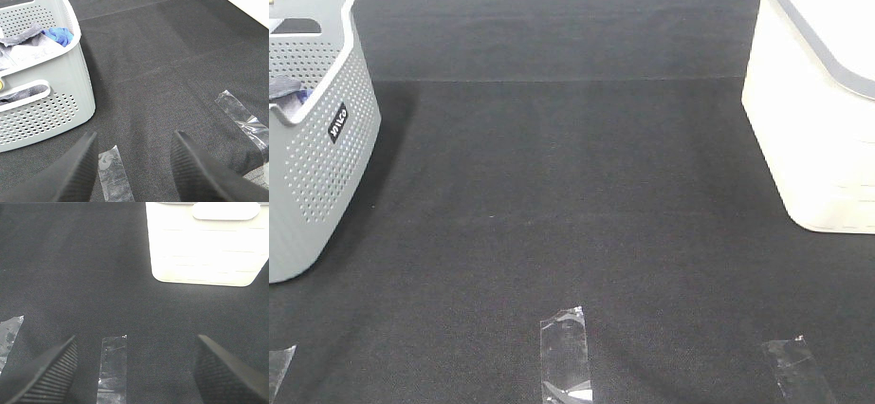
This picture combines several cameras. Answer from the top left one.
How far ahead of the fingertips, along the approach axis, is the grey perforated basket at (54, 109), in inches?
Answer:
Roughly 9.2 inches.
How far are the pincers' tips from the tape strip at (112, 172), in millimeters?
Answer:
279 millimeters.
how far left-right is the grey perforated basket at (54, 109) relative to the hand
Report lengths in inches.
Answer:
Something like 5.3 inches to the left.
